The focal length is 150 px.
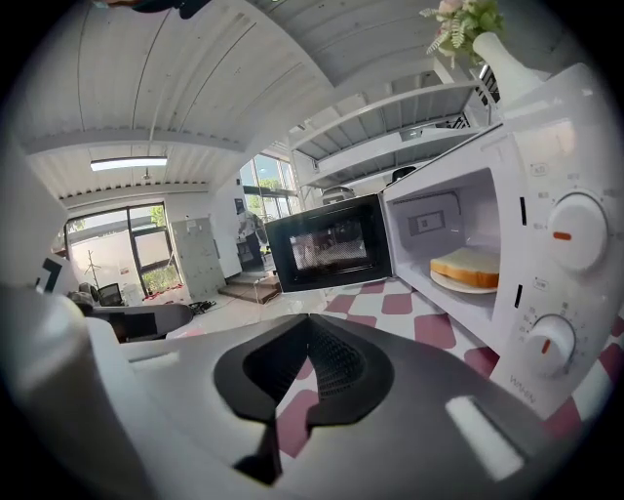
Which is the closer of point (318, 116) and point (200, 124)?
point (200, 124)

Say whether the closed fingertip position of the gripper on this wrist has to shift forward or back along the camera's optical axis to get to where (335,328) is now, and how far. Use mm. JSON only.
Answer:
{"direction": "back", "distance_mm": 24}

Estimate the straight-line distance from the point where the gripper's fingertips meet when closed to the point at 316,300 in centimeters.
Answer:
200.4

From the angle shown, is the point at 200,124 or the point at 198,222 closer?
the point at 200,124

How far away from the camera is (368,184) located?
14.706 ft

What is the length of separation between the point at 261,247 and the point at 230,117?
3.309 meters

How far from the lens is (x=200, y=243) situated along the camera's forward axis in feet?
9.451

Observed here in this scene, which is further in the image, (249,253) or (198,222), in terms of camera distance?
(249,253)

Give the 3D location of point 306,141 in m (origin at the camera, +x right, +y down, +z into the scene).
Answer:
(-0.019, -1.027, 1.308)

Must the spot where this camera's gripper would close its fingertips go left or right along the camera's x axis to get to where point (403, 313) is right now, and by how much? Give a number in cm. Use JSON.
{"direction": "right", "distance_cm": 19.3}

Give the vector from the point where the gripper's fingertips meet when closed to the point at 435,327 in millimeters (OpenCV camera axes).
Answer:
(217, 86, 73)

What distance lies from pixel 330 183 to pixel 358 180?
13.79 inches

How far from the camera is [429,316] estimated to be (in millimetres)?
208

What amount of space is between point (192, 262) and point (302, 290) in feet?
11.056

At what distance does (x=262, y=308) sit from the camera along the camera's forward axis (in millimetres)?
2045

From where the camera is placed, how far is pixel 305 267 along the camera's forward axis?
1.470ft

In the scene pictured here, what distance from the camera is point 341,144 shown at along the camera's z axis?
1.521 meters

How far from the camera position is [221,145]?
2.085 m

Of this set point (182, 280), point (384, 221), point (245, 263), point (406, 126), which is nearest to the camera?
point (384, 221)

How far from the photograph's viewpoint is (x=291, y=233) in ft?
1.432

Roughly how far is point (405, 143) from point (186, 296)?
13.626 feet

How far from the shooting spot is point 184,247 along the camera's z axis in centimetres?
260.6

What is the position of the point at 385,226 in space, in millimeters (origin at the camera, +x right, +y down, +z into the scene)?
(205, -46, 365)

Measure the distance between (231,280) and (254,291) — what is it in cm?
121.2

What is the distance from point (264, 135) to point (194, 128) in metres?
1.156

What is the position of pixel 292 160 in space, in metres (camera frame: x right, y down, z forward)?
(-0.172, -0.860, 1.412)

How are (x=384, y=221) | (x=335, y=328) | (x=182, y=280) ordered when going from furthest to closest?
(x=182, y=280) → (x=384, y=221) → (x=335, y=328)
